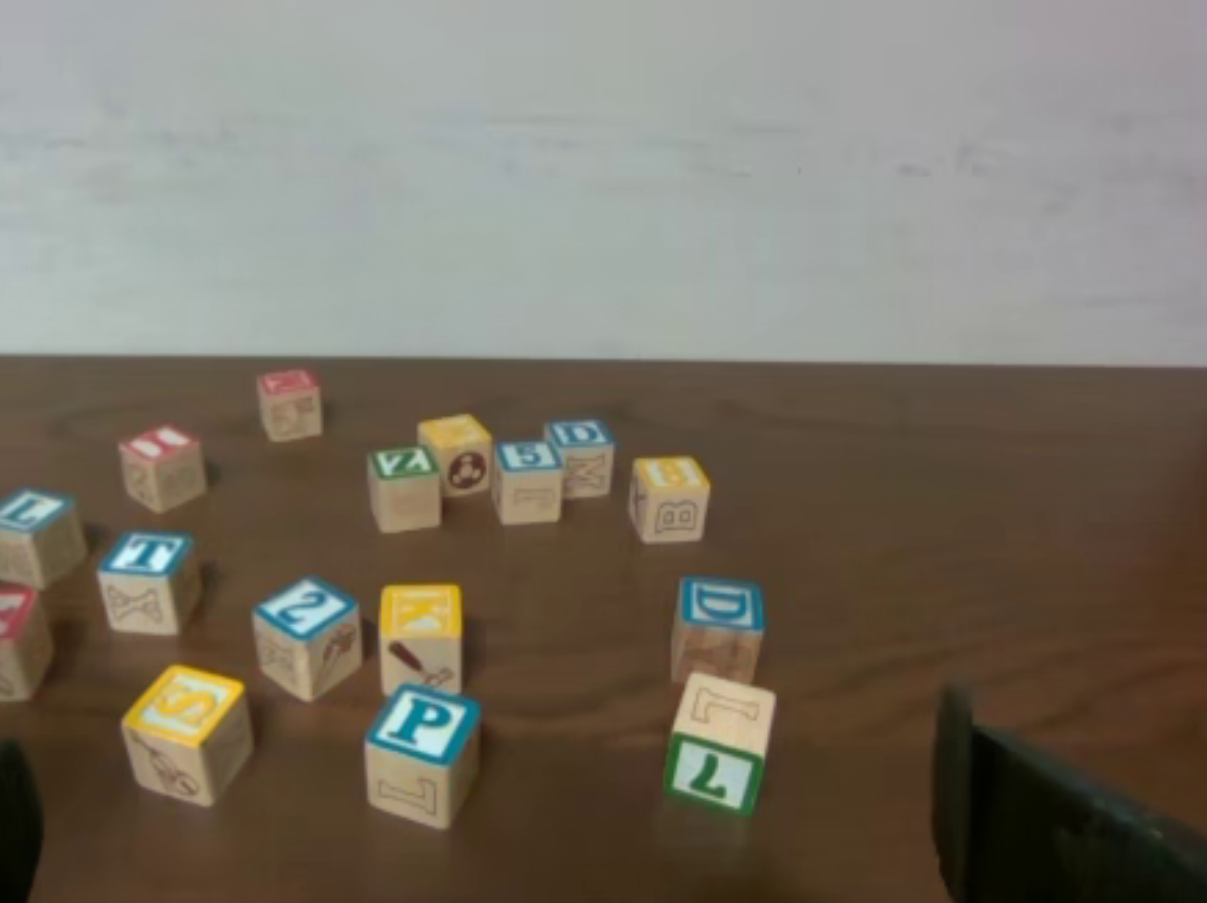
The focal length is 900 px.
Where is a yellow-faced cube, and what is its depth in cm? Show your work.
Location: (667, 495)
Edge pixels: (669, 457), (669, 539)
Span in the image = 539 - 457 = 82 px
Real span ~ 4.0 cm
Distance from the camera = focal length * real span / span in the image = 900 * 4.0 / 82 = 43.9 cm
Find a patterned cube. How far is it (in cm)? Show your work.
Location: (305, 619)
Edge pixels: (262, 668), (354, 607)
Span in the image = sqrt((354 - 262)**2 + (668 - 607)**2) = 110 px
Real span ~ 4.3 cm
Distance from the camera = focal length * real span / span in the image = 900 * 4.3 / 110 = 35.2 cm
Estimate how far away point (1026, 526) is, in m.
0.463
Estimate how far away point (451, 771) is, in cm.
27.9
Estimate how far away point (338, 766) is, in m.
0.315
